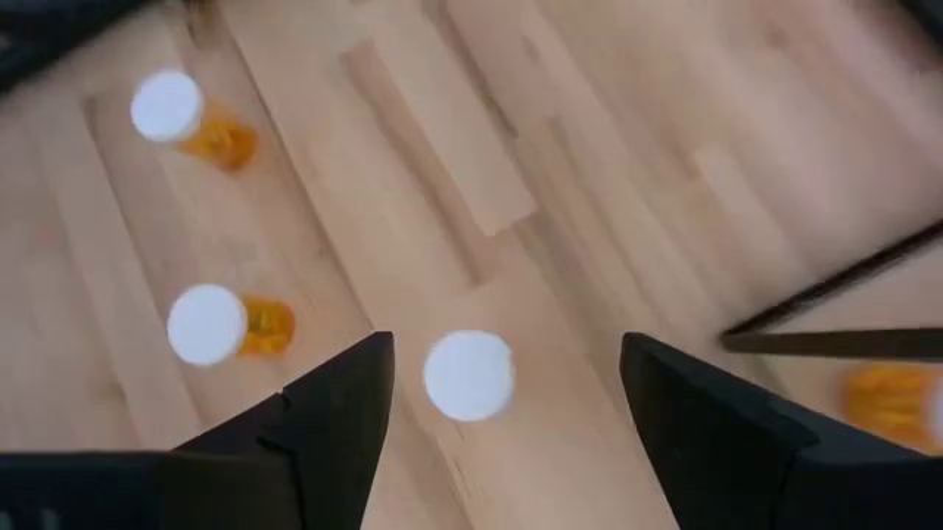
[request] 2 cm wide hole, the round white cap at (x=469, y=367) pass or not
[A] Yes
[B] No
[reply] B
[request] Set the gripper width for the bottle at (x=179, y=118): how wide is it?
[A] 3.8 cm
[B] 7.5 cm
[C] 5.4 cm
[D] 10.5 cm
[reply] A
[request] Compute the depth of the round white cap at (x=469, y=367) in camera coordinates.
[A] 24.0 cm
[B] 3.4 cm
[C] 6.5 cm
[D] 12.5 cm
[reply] A
